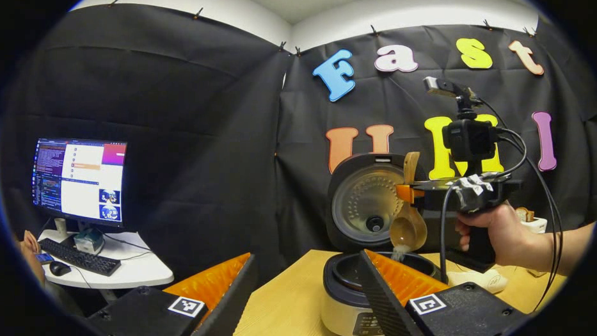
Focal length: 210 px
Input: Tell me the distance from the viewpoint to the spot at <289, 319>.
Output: The spot at <289, 319> is at a depth of 321 mm.
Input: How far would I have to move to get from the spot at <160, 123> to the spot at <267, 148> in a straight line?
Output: Straight-line distance, the spot at <160, 123> to the spot at <267, 148>: 556 mm.
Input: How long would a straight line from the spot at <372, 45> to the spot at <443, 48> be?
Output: The straight-line distance between the spot at <372, 45> and the spot at <443, 48> is 408 mm.
